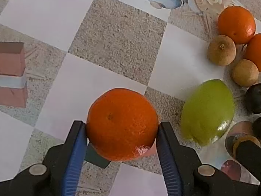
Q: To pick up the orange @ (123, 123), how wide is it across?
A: 0.037 meters
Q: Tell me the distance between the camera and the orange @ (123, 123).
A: 0.107 meters
